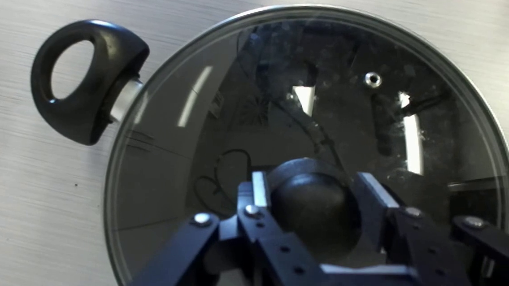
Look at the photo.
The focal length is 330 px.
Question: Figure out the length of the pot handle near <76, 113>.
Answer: ~86 millimetres

